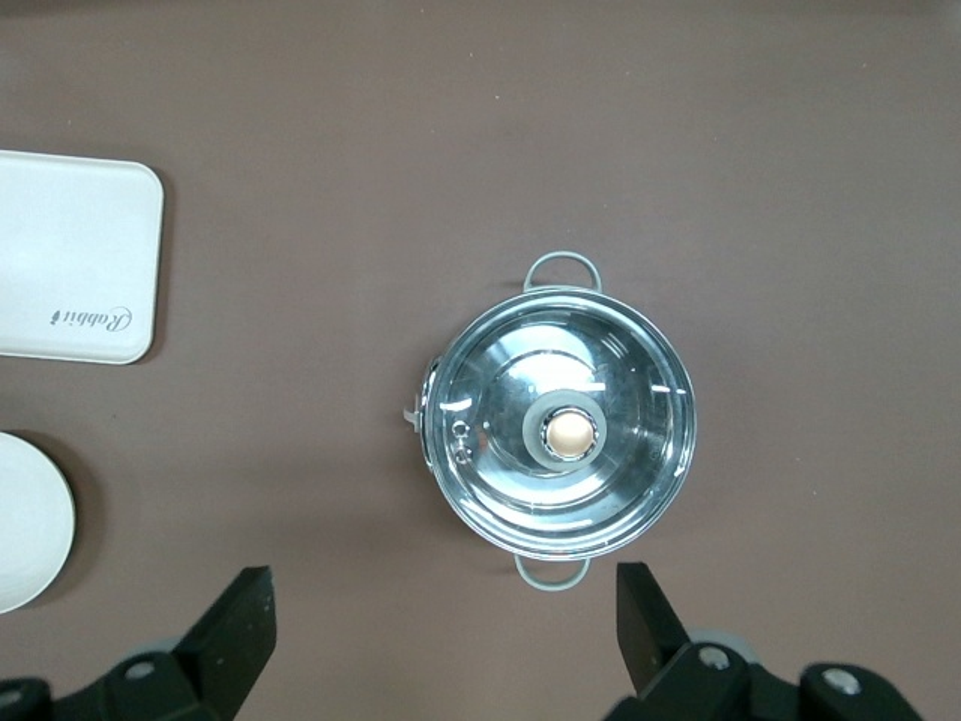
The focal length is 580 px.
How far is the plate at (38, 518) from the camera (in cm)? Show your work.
Actual size ≈ 15.8 cm
Opposite edges: (37, 449), (37, 595)
Apparent size = 595 - 449 = 146 px
Distance from the camera = focal length * actual size / apparent size = 580 * 15.8 / 146 = 62.8 cm
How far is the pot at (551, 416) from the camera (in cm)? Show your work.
Actual size ≈ 23.9 cm
Opposite edges: (463, 520), (657, 330)
Apparent size = sqrt((657 - 463)^2 + (520 - 330)^2) = 272 px
Distance from the camera = focal length * actual size / apparent size = 580 * 23.9 / 272 = 51.0 cm
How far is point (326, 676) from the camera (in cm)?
64.4
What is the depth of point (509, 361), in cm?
60.6
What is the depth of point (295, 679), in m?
0.643
